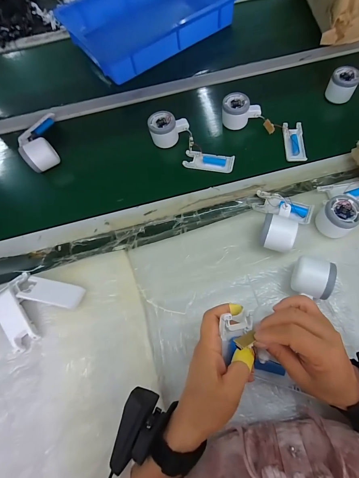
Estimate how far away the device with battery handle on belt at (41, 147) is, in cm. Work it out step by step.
Edges: (43, 116), (43, 172)
Physical size ~ 12.3 cm
Size in pixels = 172 - 116 = 56 px
Focal length ~ 240 px
Distance = focal length * physical size / size in pixels = 240 * 12.3 / 56 = 52.7 cm
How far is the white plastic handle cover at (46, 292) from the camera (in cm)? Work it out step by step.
Edges: (19, 290), (79, 303)
Physical size ~ 10.2 cm
Size in pixels = sqrt((79 - 19)**2 + (303 - 290)**2) = 61 px
Distance = focal length * physical size / size in pixels = 240 * 10.2 / 61 = 40.1 cm
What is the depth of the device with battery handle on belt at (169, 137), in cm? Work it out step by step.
Edges: (151, 114), (229, 173)
Physical size ~ 20.6 cm
Size in pixels = sqrt((229 - 151)**2 + (173 - 114)**2) = 98 px
Distance = focal length * physical size / size in pixels = 240 * 20.6 / 98 = 50.4 cm
